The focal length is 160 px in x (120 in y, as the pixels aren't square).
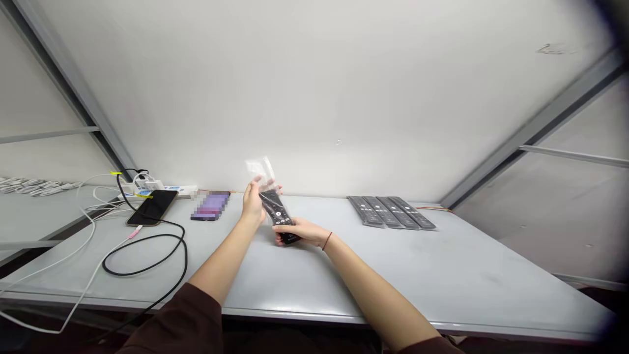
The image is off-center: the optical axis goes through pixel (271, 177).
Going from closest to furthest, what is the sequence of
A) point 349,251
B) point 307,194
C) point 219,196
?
point 349,251 → point 219,196 → point 307,194

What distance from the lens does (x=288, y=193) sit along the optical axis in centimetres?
61.0

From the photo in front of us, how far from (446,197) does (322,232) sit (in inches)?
23.13

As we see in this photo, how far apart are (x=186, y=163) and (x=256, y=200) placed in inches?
17.35

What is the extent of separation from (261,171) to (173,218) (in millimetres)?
318

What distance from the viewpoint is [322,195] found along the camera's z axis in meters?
0.605

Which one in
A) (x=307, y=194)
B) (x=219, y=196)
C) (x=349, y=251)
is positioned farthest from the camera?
(x=307, y=194)

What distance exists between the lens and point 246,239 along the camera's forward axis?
0.988 feet

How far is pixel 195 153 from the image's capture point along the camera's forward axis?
62.2 centimetres

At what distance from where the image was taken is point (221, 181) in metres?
0.615

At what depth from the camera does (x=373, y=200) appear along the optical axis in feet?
1.801

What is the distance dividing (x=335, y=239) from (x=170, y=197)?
53.4 centimetres

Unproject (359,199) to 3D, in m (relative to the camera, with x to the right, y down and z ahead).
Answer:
(0.313, 0.102, 0.555)

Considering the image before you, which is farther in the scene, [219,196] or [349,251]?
[219,196]

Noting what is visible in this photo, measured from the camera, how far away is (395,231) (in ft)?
1.445

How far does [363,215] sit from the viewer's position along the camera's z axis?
0.469 m

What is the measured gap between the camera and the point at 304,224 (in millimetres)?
354

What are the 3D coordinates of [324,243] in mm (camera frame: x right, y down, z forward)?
(108, 180, 319)

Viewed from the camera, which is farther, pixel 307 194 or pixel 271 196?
pixel 307 194

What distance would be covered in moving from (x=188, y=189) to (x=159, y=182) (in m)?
0.093

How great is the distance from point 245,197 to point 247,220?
7.2 cm

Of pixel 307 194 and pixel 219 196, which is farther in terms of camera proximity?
pixel 307 194

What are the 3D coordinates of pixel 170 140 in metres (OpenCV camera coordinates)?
(-0.408, -0.200, 0.630)
